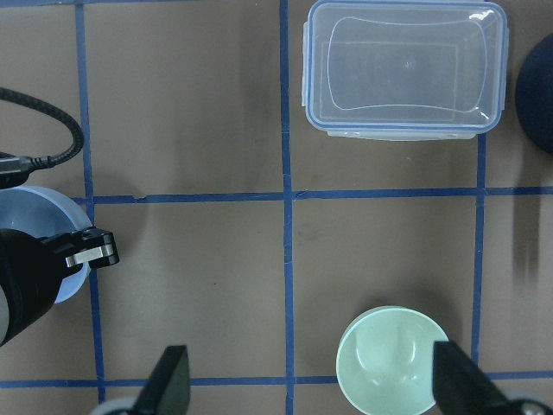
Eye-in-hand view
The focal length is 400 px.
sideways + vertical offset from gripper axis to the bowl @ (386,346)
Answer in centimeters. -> Right by 12.3 centimeters; down by 15.3 centimeters.
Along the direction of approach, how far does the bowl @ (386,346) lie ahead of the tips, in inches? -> Roughly 13.0 inches.
